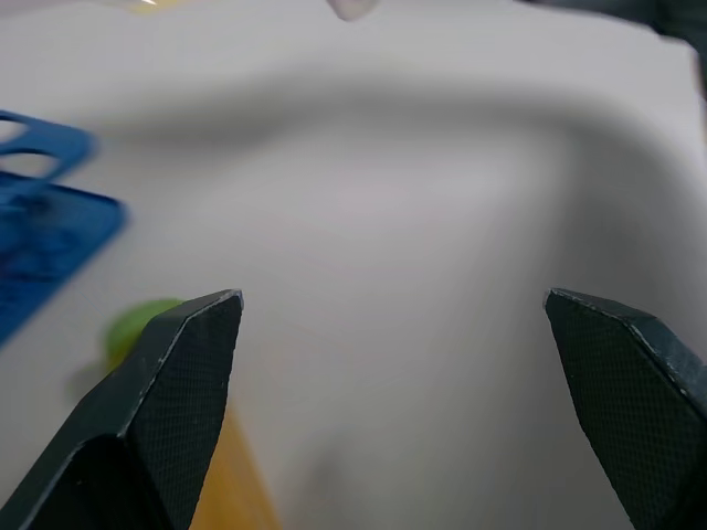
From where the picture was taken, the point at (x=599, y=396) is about 78 mm away.
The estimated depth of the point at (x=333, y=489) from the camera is 133 mm.
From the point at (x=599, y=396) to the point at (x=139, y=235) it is 202 mm.
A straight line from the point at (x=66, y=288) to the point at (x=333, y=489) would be 139 mm long.
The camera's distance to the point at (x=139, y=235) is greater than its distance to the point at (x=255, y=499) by 83 mm.
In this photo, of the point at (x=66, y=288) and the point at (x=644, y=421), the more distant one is the point at (x=66, y=288).
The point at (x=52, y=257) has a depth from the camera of 178 mm.
